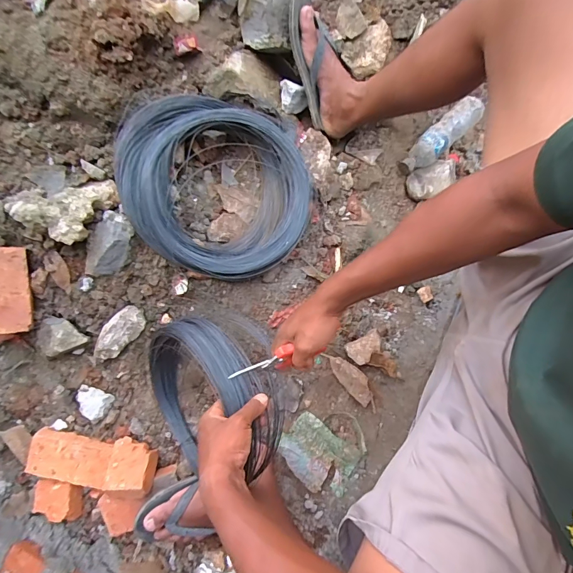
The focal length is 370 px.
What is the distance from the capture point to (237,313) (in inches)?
29.03

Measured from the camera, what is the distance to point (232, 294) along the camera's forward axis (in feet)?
2.380

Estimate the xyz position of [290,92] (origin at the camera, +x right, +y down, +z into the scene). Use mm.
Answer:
(8, -387, 739)

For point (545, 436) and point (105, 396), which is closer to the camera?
point (545, 436)

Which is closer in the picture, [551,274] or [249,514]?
[249,514]

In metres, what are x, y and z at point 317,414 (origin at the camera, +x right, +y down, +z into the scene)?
(0.063, 0.261, 0.753)

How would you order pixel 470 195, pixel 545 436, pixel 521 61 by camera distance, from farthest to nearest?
pixel 521 61
pixel 470 195
pixel 545 436

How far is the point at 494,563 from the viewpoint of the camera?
0.332 m

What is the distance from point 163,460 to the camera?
722 millimetres

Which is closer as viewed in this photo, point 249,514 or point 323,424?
point 249,514

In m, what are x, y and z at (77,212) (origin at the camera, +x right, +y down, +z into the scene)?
(-0.337, -0.119, 0.597)

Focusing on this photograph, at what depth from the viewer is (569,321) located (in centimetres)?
35.4

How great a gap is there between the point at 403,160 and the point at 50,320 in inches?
31.83

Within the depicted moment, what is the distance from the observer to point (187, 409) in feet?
2.379

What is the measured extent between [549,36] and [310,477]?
2.502ft

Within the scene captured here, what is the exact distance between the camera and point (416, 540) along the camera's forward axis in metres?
0.354

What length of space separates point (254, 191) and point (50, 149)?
1.243ft

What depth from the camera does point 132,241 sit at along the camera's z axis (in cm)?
66.8

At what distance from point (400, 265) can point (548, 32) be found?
28.3cm

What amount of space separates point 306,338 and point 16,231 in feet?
1.910

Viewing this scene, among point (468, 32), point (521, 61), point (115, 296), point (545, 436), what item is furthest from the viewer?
point (115, 296)

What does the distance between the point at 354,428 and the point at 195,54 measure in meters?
0.797

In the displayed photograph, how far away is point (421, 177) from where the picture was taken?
0.838 metres
